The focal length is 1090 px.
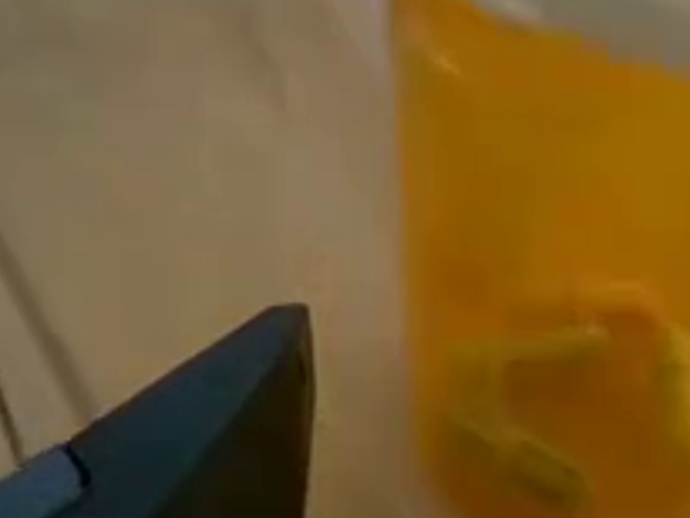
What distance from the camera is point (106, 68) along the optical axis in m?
0.191

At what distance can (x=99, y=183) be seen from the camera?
0.549 ft

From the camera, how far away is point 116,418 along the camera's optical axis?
0.272ft

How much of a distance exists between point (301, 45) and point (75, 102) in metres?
0.039

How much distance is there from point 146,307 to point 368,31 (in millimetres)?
73

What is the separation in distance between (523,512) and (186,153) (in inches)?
3.28

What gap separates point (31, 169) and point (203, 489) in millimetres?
105

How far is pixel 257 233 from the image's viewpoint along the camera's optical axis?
15.7cm

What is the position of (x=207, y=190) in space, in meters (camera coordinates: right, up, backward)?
(-0.020, 0.011, -0.165)

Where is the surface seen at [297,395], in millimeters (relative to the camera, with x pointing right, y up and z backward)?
(-4, -12, -98)

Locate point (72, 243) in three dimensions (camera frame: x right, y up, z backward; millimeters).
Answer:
(-37, 2, -157)

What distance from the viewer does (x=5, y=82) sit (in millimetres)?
189

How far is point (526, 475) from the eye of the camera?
0.110m

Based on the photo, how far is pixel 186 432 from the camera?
0.079m

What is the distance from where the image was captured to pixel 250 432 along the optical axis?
8.5 centimetres

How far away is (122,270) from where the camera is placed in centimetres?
15.3
